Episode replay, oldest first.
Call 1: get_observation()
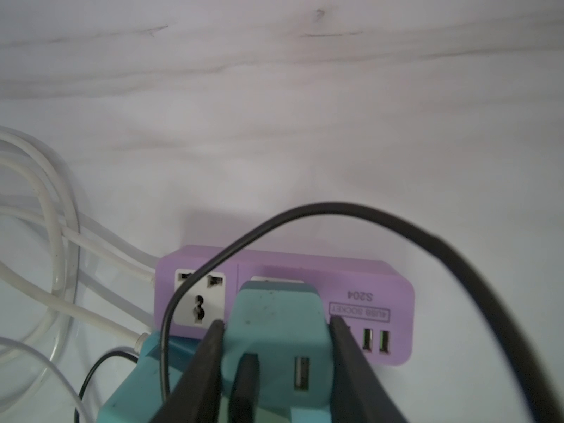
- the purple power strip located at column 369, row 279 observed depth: 5.5 inches
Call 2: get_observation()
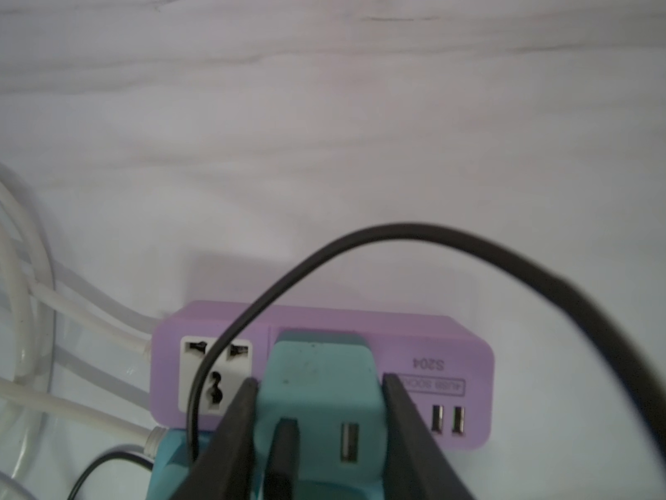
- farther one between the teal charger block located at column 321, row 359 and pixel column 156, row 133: pixel column 156, row 133
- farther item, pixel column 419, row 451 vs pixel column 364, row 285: pixel column 364, row 285
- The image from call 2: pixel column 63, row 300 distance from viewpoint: 5.5 inches
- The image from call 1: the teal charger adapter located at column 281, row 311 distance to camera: 3.8 inches
